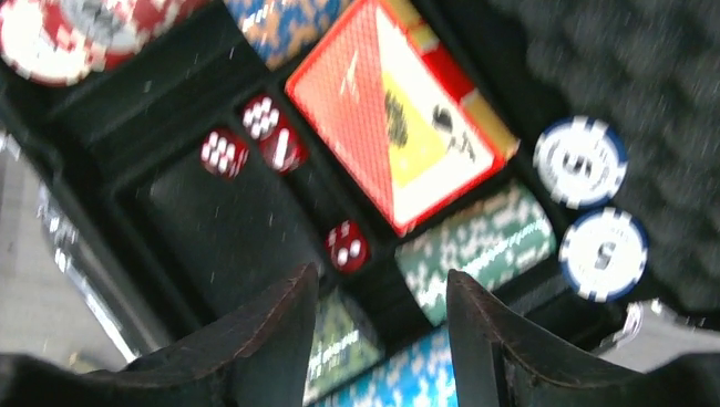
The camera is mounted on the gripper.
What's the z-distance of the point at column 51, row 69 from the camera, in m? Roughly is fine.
0.25
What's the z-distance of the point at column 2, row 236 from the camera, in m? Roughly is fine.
0.27
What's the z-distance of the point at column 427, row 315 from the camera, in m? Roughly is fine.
0.24
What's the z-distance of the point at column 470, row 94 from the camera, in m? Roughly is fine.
0.20
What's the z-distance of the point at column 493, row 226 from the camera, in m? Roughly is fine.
0.21
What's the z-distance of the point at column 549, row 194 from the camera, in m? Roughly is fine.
0.21
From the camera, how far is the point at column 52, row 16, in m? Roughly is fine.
0.22
